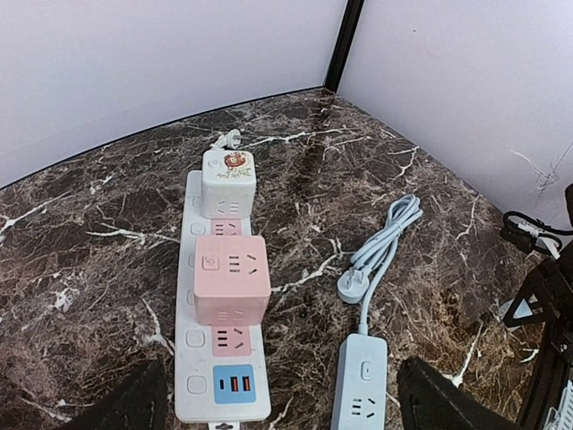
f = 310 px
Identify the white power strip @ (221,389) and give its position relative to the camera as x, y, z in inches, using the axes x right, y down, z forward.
(-1.9, 5.6, 8.8)
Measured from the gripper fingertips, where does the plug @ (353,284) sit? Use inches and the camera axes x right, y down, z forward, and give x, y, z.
(3.2, 0.9, 9.3)
